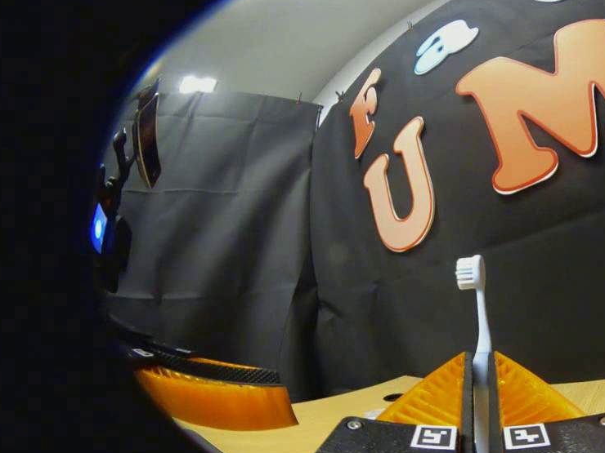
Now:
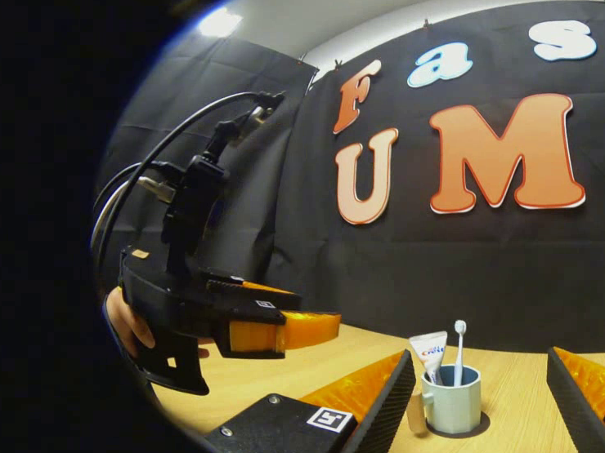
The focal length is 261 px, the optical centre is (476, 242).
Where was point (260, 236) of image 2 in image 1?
[299, 291]
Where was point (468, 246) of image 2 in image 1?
[575, 230]
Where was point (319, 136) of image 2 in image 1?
[341, 168]
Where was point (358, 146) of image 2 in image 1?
[383, 157]
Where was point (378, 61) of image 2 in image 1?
[376, 70]
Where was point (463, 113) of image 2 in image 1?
[493, 66]
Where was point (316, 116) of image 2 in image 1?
[333, 149]
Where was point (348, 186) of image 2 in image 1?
[385, 207]
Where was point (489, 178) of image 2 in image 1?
[564, 122]
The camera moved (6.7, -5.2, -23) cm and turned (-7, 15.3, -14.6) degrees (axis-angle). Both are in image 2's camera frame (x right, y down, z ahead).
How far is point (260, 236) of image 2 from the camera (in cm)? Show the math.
Same point in image 1: (299, 291)
Lens distortion: too large to triangulate
Depth ≈ 80.9 cm
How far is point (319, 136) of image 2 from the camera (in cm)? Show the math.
Same point in image 1: (341, 168)
Lens distortion: too large to triangulate
Depth ≈ 86.9 cm
